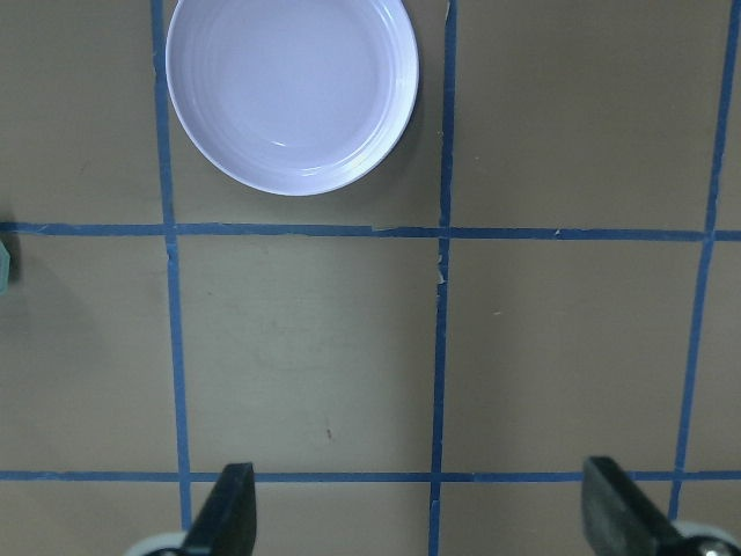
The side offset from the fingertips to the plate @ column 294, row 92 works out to 81 mm to the left.
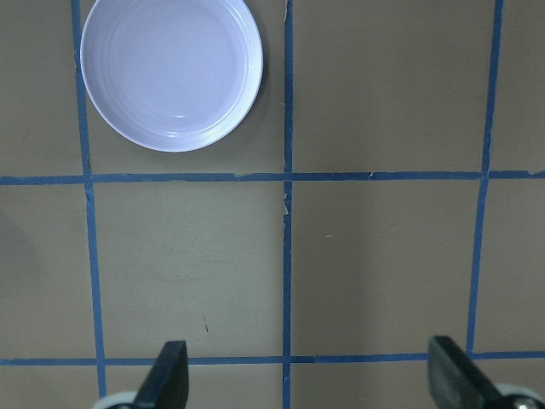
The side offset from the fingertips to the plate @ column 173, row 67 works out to 133 mm to the left.
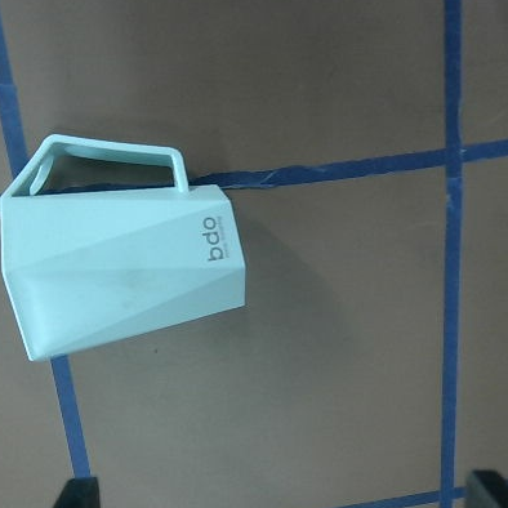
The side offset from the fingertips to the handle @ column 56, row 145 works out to 103 mm to the left.
